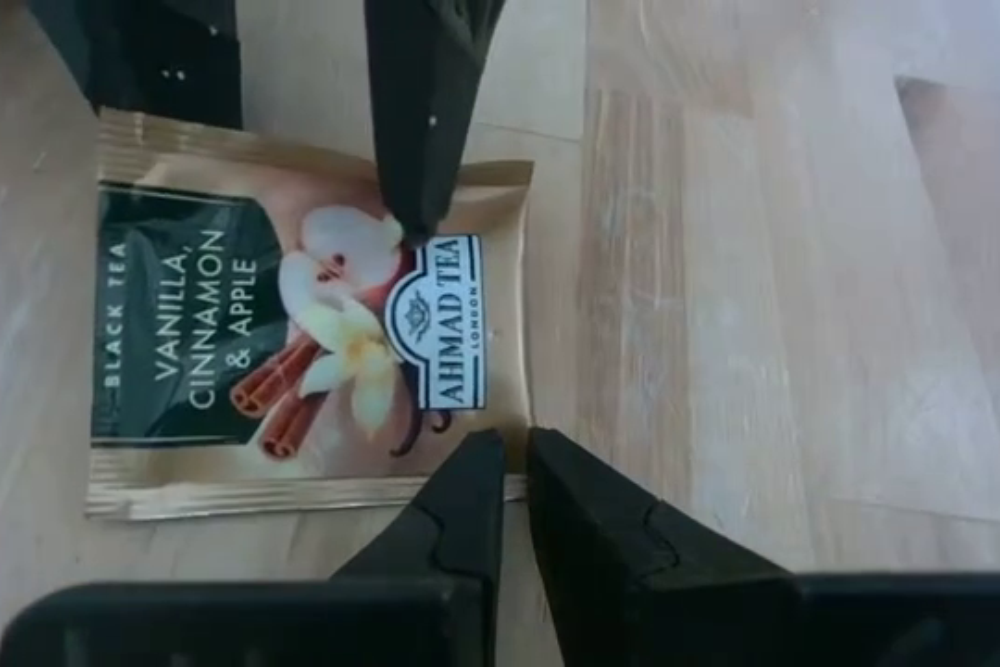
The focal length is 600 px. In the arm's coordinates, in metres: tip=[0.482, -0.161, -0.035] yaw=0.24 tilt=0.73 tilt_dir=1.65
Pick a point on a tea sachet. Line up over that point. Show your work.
Tea sachet: at (308, 343)
Spot straight below the gripper: (503, 448)
Gap right in the image ≈ -0.036 m
Gap up in the image ≈ 0.013 m
Image right, in the arm's axes = (cos(yaw), sin(yaw)) = (cos(0.24), sin(0.24)) = (0.971, 0.238)
Image up, in the arm's axes = (-sin(yaw), cos(yaw)) = (-0.238, 0.971)
Move = gap right · image right + gap up · image up = -0.036 · (0.971, 0.238) + 0.013 · (-0.238, 0.971) = (-0.038, 0.004) m
Target = tip + move = (0.482, -0.161) + (-0.038, 0.004) = (0.444, -0.157) m
Length of the move = √((-0.038)² + 0.004²) = 0.038 m
Lined up to begin with (within 0.02 m)? 0.038 ≥ 0.02, so no
